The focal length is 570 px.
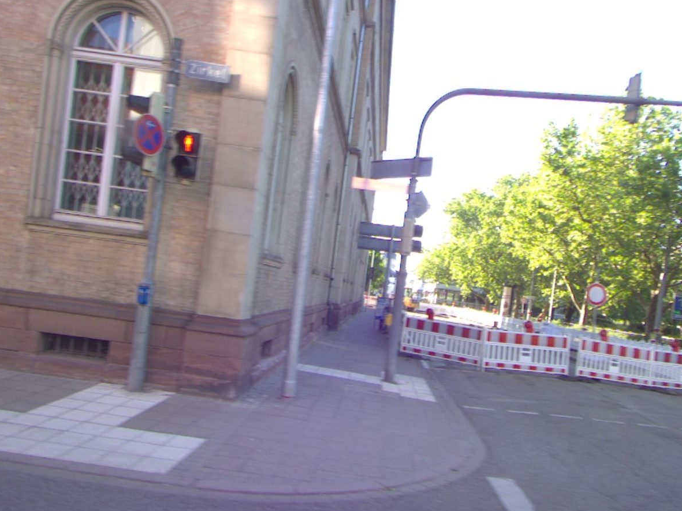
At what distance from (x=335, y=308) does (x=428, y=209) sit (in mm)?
9024

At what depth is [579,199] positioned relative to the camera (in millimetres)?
34351

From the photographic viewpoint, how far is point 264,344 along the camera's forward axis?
30.1ft

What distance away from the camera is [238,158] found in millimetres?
6994

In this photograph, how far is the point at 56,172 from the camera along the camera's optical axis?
24.4ft

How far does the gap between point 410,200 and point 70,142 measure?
18.1ft

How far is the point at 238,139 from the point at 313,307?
8.45 metres

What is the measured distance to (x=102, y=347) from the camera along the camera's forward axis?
23.9ft

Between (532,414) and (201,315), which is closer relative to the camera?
(201,315)

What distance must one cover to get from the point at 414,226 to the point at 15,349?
624 cm

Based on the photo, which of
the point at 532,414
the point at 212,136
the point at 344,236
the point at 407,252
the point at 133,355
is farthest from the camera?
the point at 344,236

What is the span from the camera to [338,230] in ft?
63.2

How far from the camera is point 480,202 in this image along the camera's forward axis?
3007 inches

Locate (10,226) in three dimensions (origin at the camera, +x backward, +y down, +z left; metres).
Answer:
(-7.21, -0.31, 3.97)

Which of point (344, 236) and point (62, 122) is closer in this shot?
point (62, 122)

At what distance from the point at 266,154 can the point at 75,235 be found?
8.13ft

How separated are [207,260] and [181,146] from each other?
50.5 inches

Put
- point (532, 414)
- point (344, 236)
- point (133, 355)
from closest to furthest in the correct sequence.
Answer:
point (133, 355) → point (532, 414) → point (344, 236)

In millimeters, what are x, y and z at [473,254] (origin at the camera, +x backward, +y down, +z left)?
(-64334, -120, -15149)

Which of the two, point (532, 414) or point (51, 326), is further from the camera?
point (532, 414)

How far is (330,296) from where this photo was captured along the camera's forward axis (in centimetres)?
1912

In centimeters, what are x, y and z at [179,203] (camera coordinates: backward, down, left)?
(-710, -60, 193)

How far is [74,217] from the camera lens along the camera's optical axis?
7383 millimetres
